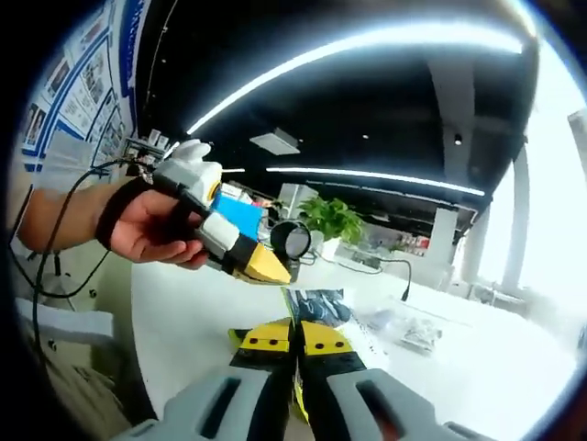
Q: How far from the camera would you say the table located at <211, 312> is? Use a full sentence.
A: The distance from the camera to the table located at <211, 312> comes out to 20 centimeters.
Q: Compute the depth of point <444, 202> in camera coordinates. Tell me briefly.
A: Point <444, 202> lies at roughly 412 centimeters from the camera.
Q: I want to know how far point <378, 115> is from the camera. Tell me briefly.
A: Point <378, 115> is at a depth of 242 centimeters.
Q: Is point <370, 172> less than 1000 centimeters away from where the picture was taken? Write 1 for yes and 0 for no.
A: 1
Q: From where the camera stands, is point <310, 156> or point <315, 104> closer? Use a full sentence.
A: Of point <310, 156> and point <315, 104>, the camera is closer to point <315, 104>.
